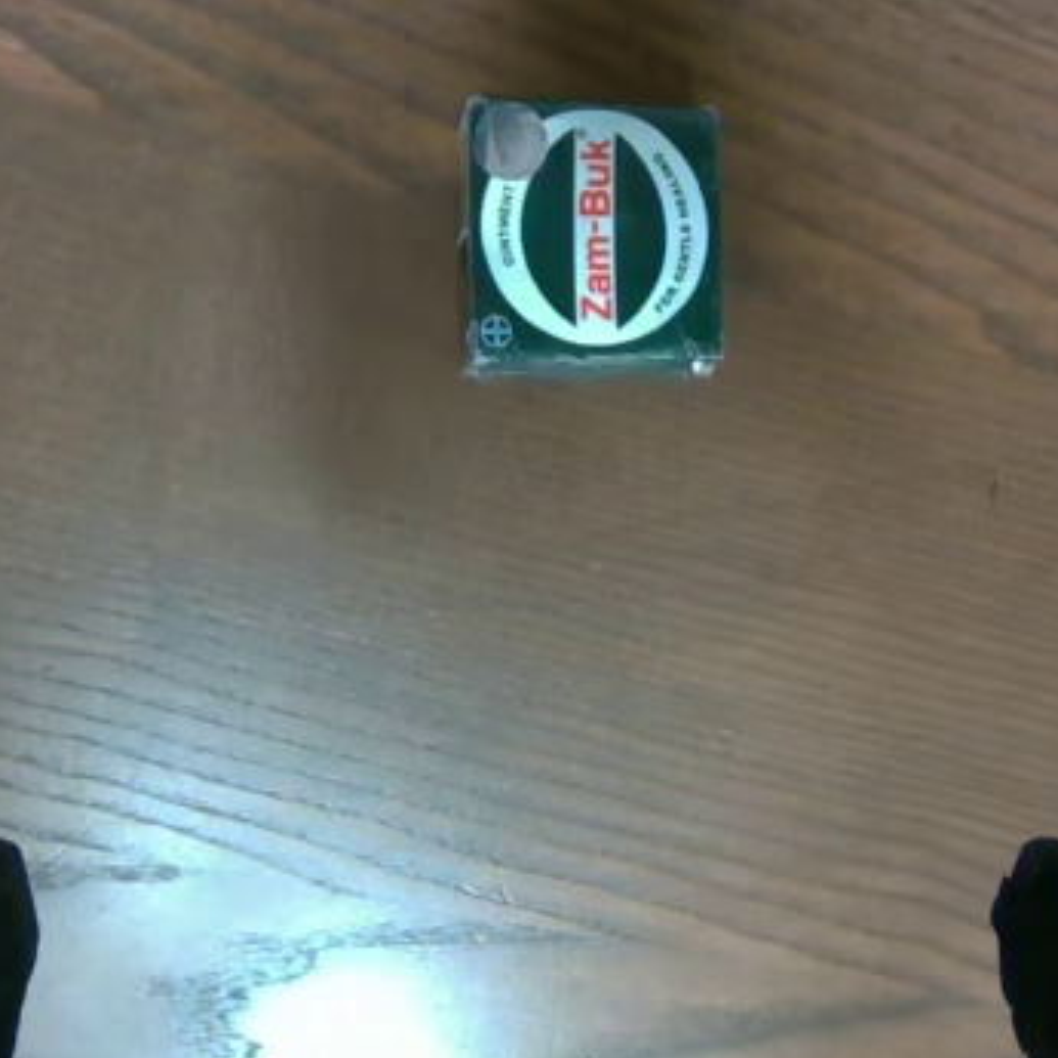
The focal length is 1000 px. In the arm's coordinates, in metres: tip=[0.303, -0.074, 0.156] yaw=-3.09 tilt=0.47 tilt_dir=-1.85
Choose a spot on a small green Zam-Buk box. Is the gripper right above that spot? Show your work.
Small green Zam-Buk box: pixel (596, 176)
Spot straight below the gripper: (402, 671)
Offset right in the image ~ 0.043 m
Offset up in the image ~ 0.121 m
Image right, in the arm's axes = (cos(yaw), sin(yaw)) = (cos(-3.09), sin(-3.09)) = (-0.999, -0.052)
Image up, in the arm's axes = (-sin(yaw), cos(yaw)) = (0.052, -0.999)
Move = offset right * image right + offset up * image up = 0.043 * (-0.999, -0.052) + 0.121 * (0.052, -0.999) = (-0.037, -0.123) m
Goal = tip + move = (0.303, -0.074) + (-0.037, -0.123) = (0.266, -0.197) m
Length of the move = sqrt((-0.037)**2 + (-0.123)**2) = 0.128 m
Lined up (within 0.02 m)? 0.128 >= 0.02, so no
